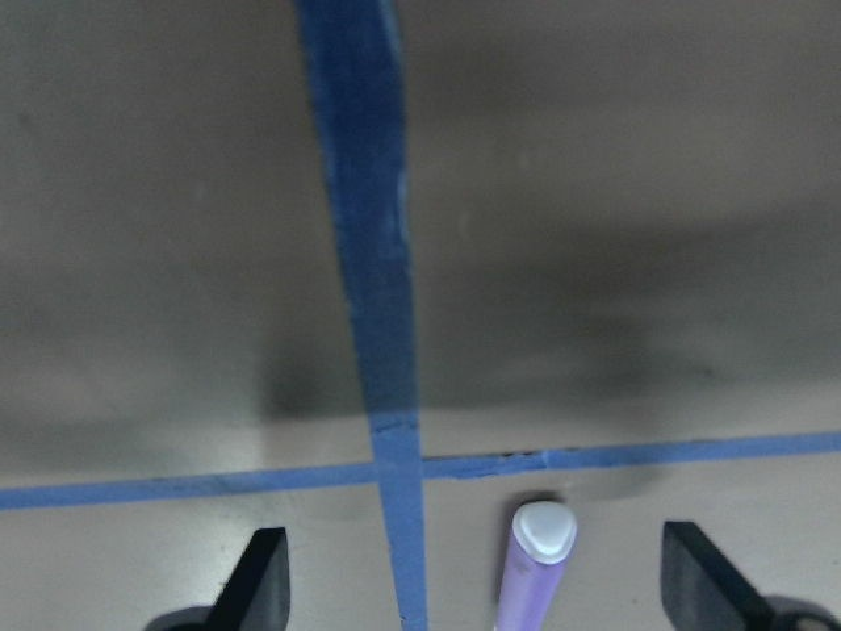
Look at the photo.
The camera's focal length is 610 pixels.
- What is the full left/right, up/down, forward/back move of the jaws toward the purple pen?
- 0.016 m to the right, 0.010 m up, 0.017 m back
